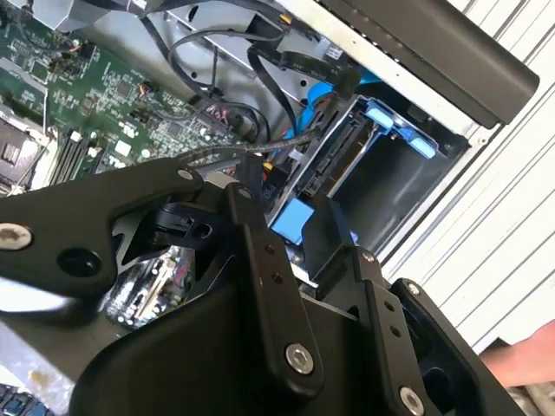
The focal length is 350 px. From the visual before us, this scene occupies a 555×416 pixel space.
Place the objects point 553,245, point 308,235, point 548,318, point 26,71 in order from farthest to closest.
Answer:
point 548,318
point 553,245
point 26,71
point 308,235

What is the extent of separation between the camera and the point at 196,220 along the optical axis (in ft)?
0.35

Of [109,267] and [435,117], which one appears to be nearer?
[109,267]

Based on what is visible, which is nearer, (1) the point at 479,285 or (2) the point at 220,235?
(2) the point at 220,235

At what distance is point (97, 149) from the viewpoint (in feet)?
1.12

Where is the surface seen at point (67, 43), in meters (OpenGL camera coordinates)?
(-0.196, 0.152, -0.318)

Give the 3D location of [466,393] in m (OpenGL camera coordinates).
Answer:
(0.049, -0.049, -0.088)

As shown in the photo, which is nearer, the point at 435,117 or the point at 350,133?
the point at 435,117

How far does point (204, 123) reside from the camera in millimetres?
337

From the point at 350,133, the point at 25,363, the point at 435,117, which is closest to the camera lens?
the point at 25,363

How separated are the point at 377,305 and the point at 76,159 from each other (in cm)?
34.1

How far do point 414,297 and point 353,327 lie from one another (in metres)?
0.03

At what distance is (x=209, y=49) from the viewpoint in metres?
0.33

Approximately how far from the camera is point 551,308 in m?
0.50

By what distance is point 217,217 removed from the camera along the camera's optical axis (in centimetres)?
10.9

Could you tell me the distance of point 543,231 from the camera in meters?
0.38

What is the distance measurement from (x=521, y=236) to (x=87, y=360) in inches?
17.49

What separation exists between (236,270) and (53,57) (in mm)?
342

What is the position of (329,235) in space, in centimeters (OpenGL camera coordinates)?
(2.2, -1.2, -14.0)

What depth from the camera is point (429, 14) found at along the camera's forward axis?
168 millimetres

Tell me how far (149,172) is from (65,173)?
306 mm

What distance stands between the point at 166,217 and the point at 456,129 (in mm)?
163

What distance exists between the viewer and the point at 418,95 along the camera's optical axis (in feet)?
0.59
